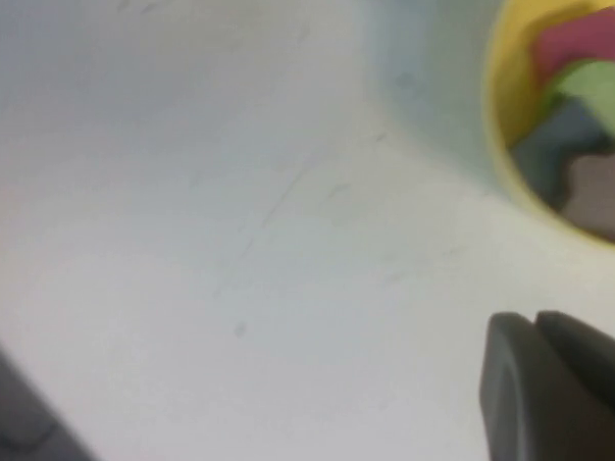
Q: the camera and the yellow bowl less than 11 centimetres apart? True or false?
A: False.
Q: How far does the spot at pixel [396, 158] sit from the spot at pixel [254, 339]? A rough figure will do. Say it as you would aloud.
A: Nine centimetres.
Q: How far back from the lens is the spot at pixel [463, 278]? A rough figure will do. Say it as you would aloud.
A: Twenty-four centimetres.
